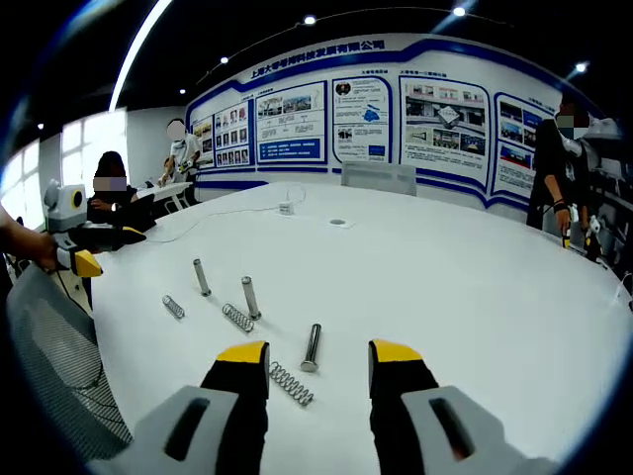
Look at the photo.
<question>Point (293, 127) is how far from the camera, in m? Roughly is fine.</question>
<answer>Depth: 2.34 meters.</answer>
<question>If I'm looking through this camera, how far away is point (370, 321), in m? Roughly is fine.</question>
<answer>Roughly 0.24 meters.</answer>
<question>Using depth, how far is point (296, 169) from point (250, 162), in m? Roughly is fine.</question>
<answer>About 0.89 meters, straight-line.</answer>
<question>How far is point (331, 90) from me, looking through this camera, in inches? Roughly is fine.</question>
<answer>I'd say 75 inches.</answer>
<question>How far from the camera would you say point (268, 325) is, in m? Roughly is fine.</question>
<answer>Roughly 0.23 meters from the viewpoint.</answer>
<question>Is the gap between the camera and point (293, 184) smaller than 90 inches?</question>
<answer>yes</answer>
